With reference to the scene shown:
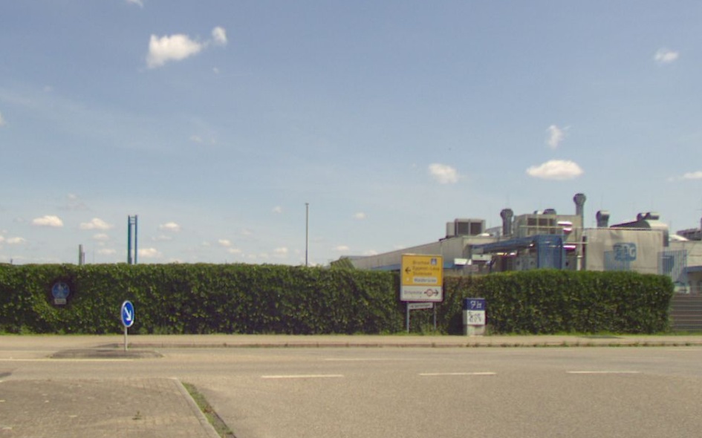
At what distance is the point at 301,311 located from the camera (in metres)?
27.0

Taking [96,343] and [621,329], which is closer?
[96,343]

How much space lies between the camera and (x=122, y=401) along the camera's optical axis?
31.0 ft

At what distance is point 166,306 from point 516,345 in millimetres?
12775

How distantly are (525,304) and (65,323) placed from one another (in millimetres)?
17565

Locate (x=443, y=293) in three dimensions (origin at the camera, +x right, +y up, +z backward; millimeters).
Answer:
(3411, -2792, -28909)

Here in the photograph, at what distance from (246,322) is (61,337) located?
21.6 ft

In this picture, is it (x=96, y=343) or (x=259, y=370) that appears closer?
(x=259, y=370)

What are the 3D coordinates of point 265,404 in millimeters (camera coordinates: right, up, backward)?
(-1219, -2557, -10351)

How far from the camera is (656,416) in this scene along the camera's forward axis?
952 centimetres

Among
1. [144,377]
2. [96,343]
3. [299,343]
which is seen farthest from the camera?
[299,343]

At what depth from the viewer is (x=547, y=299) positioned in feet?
100

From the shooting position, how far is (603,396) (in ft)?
37.6

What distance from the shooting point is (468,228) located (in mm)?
75727

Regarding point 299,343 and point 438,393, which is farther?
point 299,343

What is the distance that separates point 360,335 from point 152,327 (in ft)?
25.3

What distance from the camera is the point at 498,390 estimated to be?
478 inches

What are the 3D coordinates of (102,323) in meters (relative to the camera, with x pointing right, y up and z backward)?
(-8.74, -3.52, -24.97)

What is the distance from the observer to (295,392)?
11688 mm

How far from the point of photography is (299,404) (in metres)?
10.3

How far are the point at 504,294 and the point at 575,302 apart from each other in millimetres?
3119

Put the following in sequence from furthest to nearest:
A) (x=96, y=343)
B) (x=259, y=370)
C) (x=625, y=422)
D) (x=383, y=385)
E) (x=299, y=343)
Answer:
(x=299, y=343) > (x=96, y=343) > (x=259, y=370) > (x=383, y=385) > (x=625, y=422)

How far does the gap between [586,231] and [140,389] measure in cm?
5918
